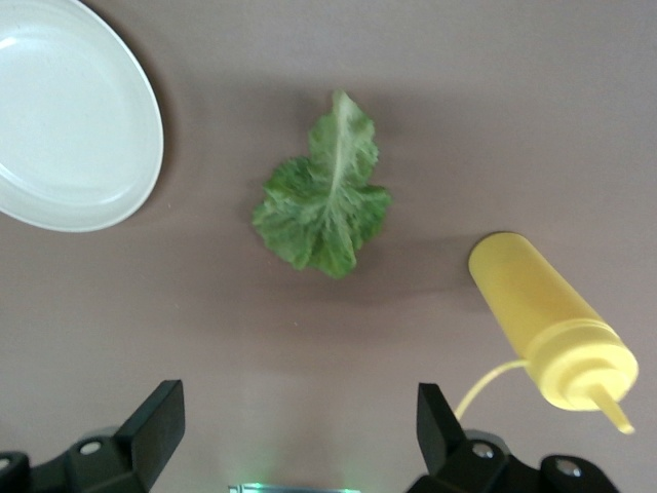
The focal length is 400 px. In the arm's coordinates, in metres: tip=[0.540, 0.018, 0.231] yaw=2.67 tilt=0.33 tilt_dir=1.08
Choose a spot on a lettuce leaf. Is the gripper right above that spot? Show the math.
Lettuce leaf: pixel (324, 196)
Spot straight below the gripper: (317, 208)
Offset right in the image ≈ 0.007 m
Offset up in the image ≈ 0.010 m
Image right, in the arm's axes = (cos(yaw), sin(yaw)) = (cos(2.67), sin(2.67)) = (-0.891, 0.454)
Image up, in the arm's axes = (-sin(yaw), cos(yaw)) = (-0.454, -0.891)
Move = offset right × image right + offset up × image up = 0.007 × (-0.891, 0.454) + 0.010 × (-0.454, -0.891) = (-0.011, -0.006) m
Goal = tip + move = (0.540, 0.018) + (-0.011, -0.006) = (0.529, 0.012) m
Distance to move = √((-0.011)² + (-0.006)²) = 0.013 m
Lined up (within 0.02 m)? 0.013 < 0.02, so yes
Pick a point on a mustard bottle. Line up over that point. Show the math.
Mustard bottle: pixel (549, 318)
Spot straight below the gripper: (317, 208)
Offset right in the image ≈ 0.166 m
Offset up in the image ≈ -0.042 m
Image right, in the arm's axes = (cos(yaw), sin(yaw)) = (cos(2.67), sin(2.67)) = (-0.891, 0.454)
Image up, in the arm's axes = (-sin(yaw), cos(yaw)) = (-0.454, -0.891)
Move = offset right × image right + offset up × image up = 0.166 × (-0.891, 0.454) + (-0.042) × (-0.454, -0.891) = (-0.129, 0.113) m
Goal = tip + move = (0.540, 0.018) + (-0.129, 0.113) = (0.411, 0.131) m
Distance to move = √((-0.129)² + 0.113²) = 0.171 m
Lined up before the move (within 0.02 m)? 0.171 ≥ 0.02, so no
